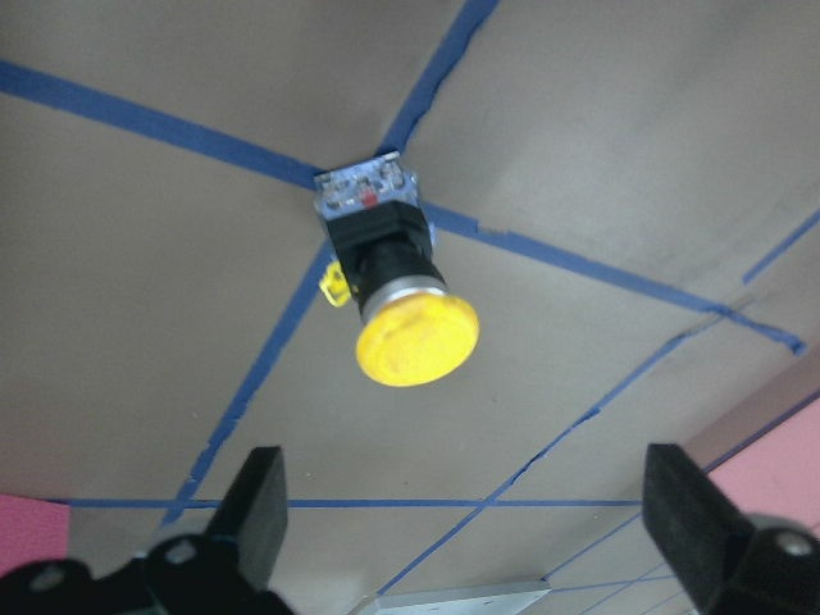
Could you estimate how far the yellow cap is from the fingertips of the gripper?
3.4cm
